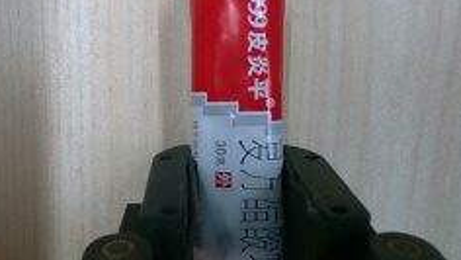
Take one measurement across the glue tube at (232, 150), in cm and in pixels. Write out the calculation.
Real size ≈ 1.7 cm
Edges: (194, 150), (282, 150)
Apparent size = 282 - 194 = 88 px
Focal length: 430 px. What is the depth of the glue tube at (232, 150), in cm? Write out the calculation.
Distance = focal length × real size / apparent size = 430 × 1.7 / 88 = 8.3 cm
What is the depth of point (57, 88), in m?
0.107
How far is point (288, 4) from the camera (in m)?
0.107
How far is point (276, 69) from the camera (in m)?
0.077
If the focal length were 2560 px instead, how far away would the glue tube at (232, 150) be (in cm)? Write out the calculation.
Distance = focal length × real size / apparent size = 2560 × 1.7 / 88 = 49.5 cm
